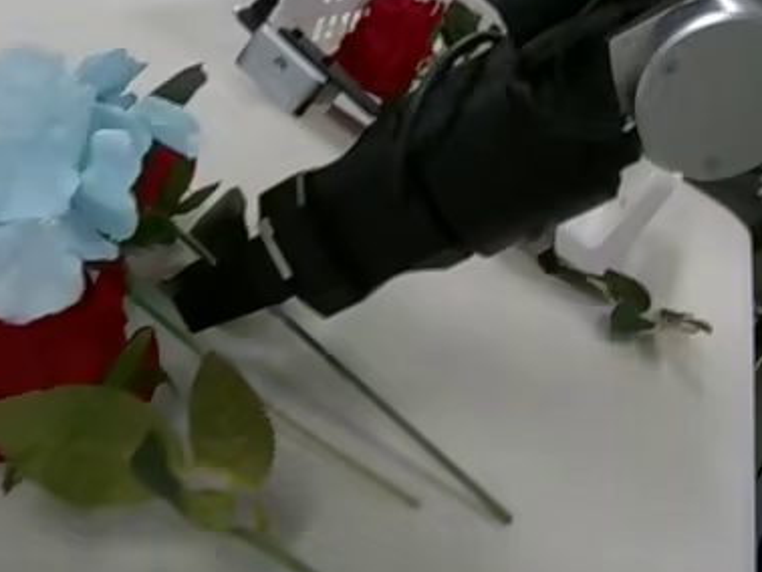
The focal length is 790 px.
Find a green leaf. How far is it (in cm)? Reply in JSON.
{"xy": [228, 423], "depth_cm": 30.9}
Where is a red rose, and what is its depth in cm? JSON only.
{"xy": [390, 43], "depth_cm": 67.0}
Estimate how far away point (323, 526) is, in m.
0.362
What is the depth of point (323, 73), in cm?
36.7
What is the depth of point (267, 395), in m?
0.406
